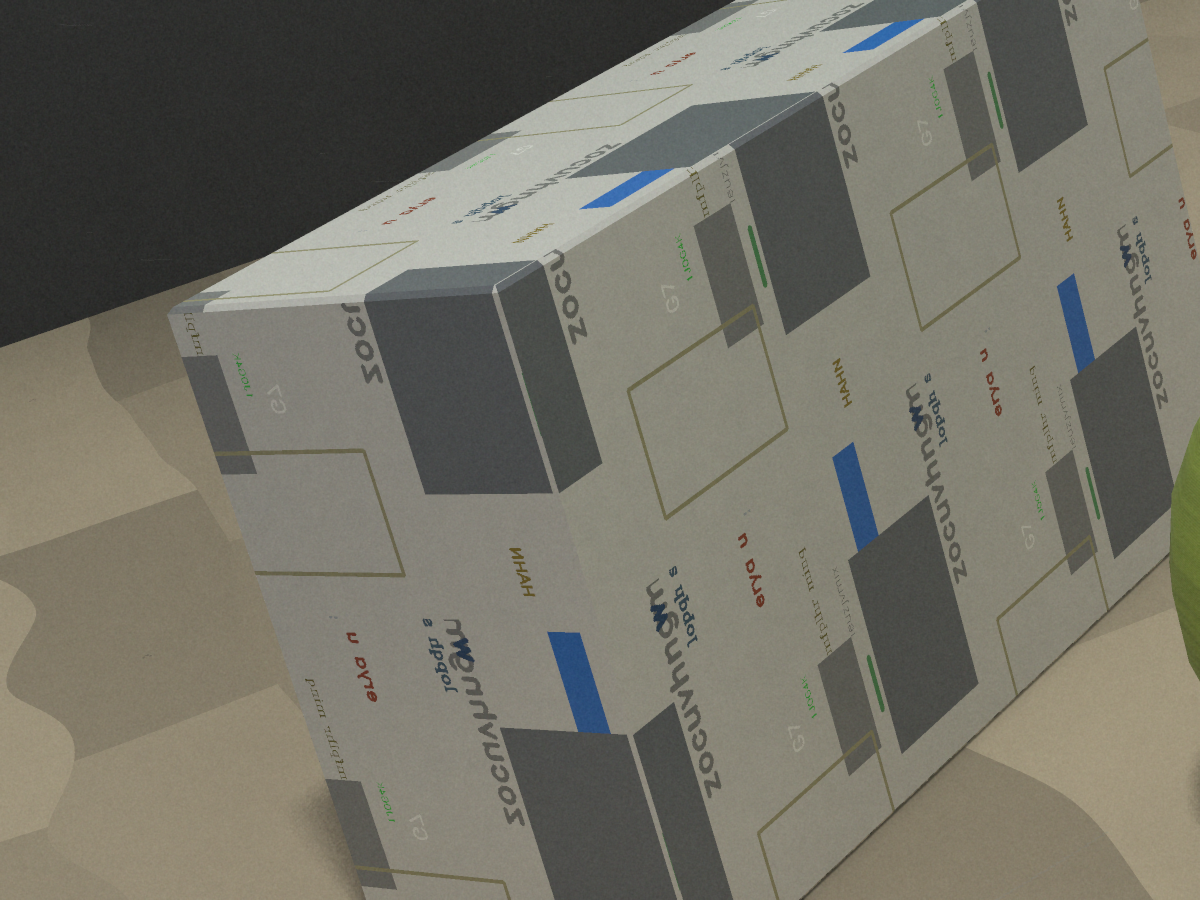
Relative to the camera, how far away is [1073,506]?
495mm

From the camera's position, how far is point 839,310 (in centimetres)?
44.7

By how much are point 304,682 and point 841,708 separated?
78 millimetres

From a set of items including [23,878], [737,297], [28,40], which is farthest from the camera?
[28,40]

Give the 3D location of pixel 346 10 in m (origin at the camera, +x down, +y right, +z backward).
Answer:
(-0.132, -0.076, -0.922)

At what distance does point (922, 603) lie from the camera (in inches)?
18.20

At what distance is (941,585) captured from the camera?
466 millimetres

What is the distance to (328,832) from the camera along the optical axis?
20.05 inches

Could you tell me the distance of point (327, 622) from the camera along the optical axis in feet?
1.438

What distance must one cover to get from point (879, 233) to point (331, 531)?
9.4cm

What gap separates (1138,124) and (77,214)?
471 millimetres

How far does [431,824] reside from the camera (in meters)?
0.443

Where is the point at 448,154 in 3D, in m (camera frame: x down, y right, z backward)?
(-0.090, -0.046, -0.941)

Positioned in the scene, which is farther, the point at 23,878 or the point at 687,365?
the point at 23,878

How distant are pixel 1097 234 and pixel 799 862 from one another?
0.412ft

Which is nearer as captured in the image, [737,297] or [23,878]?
[737,297]

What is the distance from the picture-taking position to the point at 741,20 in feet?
1.680

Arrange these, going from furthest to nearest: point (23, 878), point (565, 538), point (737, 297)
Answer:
1. point (23, 878)
2. point (737, 297)
3. point (565, 538)

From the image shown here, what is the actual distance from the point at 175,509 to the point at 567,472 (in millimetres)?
322

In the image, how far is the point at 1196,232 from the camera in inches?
27.08

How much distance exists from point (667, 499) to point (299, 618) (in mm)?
61

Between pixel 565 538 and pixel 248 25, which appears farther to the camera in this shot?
pixel 248 25

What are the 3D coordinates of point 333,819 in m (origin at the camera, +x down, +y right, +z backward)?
(0.062, -0.045, -0.514)
